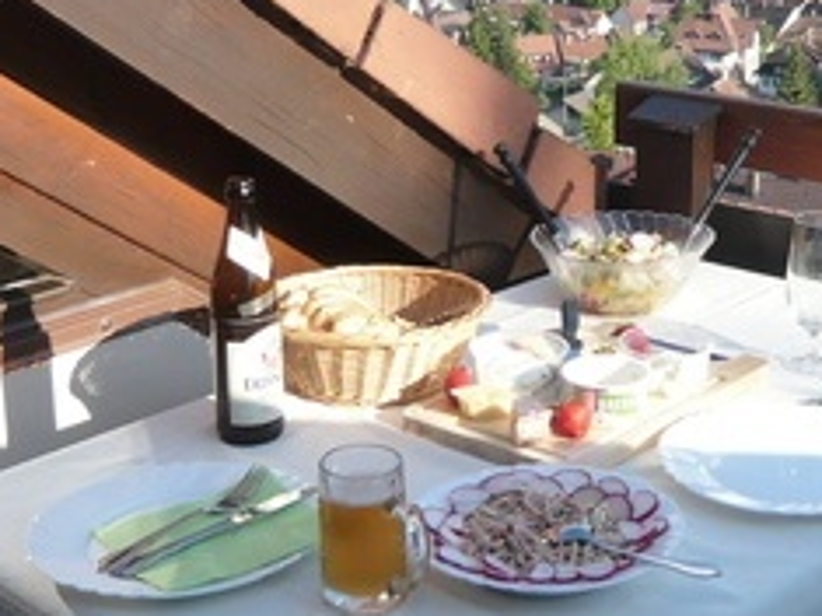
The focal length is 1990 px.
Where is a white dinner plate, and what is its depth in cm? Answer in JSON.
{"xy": [127, 498], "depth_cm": 180.1}
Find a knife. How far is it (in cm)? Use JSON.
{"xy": [211, 530], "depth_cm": 173.6}
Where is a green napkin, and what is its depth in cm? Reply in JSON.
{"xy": [218, 547], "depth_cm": 170.9}
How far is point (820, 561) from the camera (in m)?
1.724
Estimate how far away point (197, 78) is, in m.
2.364
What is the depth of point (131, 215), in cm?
257.8
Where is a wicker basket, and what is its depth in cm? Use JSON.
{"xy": [393, 337], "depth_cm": 203.6}
